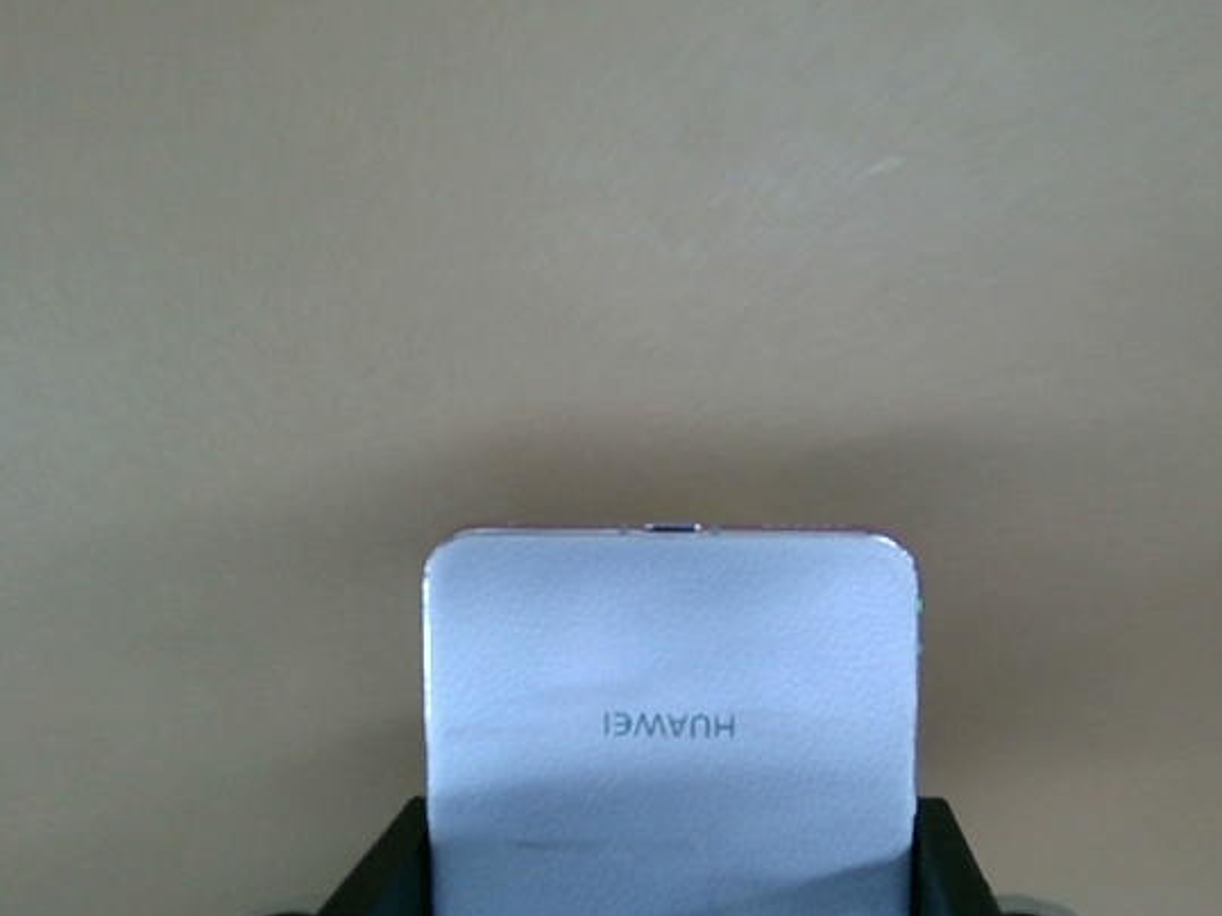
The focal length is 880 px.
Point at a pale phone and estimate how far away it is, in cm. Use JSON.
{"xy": [672, 708], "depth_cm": 13.2}
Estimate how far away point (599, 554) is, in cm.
13.1
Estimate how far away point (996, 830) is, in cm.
22.8
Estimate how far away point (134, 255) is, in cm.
19.4
